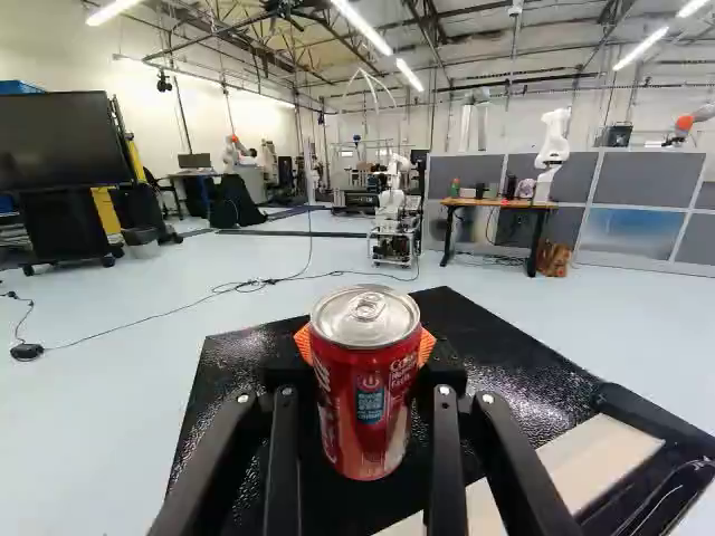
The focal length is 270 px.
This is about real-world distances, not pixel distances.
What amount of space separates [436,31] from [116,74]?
6.404 metres

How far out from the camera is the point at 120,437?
111.5cm

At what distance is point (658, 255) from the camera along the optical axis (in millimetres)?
2782

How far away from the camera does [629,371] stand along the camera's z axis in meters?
1.453

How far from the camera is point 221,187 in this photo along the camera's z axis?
4.932 m

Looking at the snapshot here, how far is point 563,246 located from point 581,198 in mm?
694

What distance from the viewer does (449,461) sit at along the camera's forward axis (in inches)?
3.77

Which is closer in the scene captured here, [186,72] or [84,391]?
[84,391]

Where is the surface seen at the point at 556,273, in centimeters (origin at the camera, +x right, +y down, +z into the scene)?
(192.8, -7.3, 272.3)

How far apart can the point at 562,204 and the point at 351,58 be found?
672.9 centimetres

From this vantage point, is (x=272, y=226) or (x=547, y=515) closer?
(x=547, y=515)

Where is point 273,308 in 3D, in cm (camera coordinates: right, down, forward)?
(-76.9, 23.3, 216.9)

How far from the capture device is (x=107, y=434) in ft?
3.692

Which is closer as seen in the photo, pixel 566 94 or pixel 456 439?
pixel 456 439

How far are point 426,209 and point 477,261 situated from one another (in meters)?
0.904

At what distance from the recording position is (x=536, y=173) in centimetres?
283.7

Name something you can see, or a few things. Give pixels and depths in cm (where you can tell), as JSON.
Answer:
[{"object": "red drink can", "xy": [363, 420]}, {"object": "wooden table", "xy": [498, 202], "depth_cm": 278.1}]

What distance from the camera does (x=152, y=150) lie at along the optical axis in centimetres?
530.7
